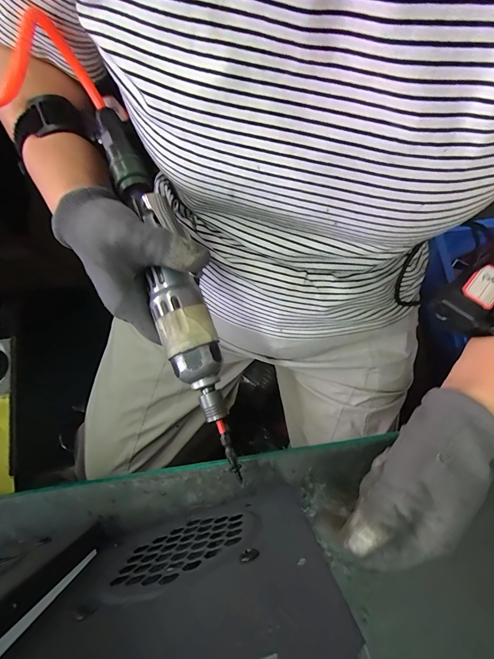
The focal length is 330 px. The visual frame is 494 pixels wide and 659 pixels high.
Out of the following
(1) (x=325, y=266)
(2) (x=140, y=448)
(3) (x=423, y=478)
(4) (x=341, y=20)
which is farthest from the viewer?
(2) (x=140, y=448)

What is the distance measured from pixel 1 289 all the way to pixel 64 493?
75.1cm

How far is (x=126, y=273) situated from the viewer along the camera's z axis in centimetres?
23.5

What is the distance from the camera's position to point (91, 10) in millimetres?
197

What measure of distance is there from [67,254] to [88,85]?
2.884ft

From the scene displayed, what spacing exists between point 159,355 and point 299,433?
0.224m

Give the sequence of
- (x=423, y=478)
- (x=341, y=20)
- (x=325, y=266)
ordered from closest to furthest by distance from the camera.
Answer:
1. (x=341, y=20)
2. (x=423, y=478)
3. (x=325, y=266)

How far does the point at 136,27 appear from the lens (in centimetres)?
18.8

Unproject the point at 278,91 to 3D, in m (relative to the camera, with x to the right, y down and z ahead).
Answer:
(0.018, -0.135, 0.188)

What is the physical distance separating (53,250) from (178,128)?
2.940 feet

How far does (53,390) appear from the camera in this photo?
3.554 feet

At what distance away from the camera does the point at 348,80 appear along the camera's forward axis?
17.2cm

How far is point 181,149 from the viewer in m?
0.223

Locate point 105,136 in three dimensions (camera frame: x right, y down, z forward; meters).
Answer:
(-0.116, -0.158, 0.270)

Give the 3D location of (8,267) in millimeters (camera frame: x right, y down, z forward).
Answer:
(-575, -149, 798)

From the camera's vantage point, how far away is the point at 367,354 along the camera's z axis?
0.422 metres

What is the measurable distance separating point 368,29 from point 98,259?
0.204m

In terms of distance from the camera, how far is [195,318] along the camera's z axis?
0.799 feet

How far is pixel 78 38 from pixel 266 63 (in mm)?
178

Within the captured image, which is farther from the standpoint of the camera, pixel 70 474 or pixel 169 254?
pixel 70 474

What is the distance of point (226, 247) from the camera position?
0.321 metres

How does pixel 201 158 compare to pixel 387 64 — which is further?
pixel 201 158
